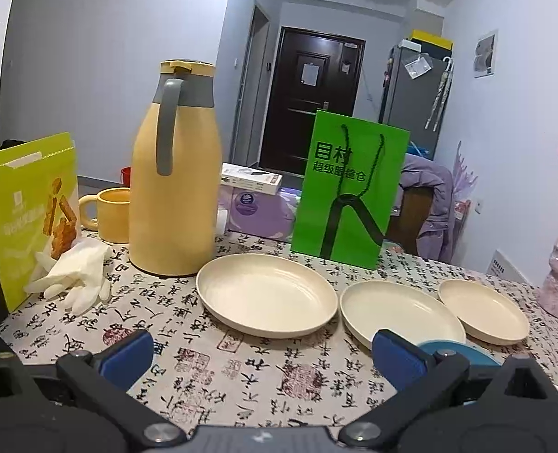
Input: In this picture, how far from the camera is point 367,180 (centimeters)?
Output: 62.0 centimeters
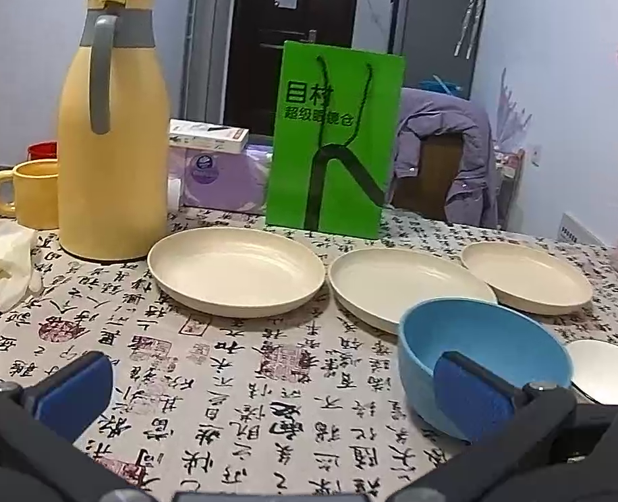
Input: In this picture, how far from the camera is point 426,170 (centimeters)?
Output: 141.9 centimeters
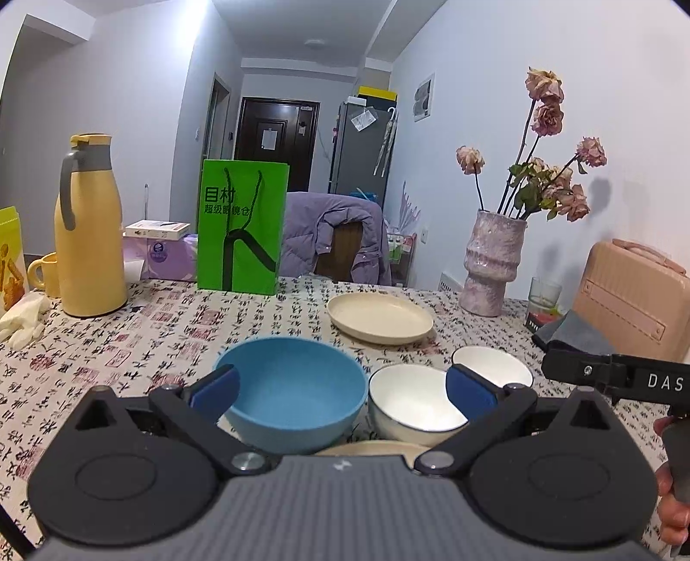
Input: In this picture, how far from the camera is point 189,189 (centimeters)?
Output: 308.7 centimeters
